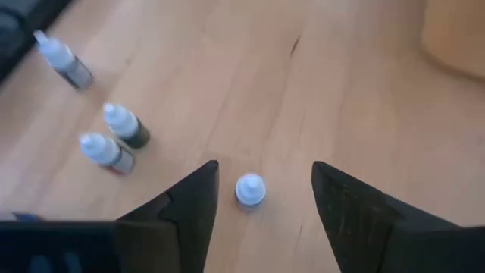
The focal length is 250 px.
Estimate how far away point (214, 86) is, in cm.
20.4
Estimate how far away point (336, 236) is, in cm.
8.4
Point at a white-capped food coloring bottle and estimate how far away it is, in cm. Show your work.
Pixel: (250, 188)
Opposite edges: (250, 173), (250, 207)
Apparent size = 207 − 173 = 34 px
Physical size ≈ 1.9 cm
Depth = focal length × physical size ÷ apparent size = 250 × 1.9 ÷ 34 = 14.0 cm
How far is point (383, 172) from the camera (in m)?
0.18
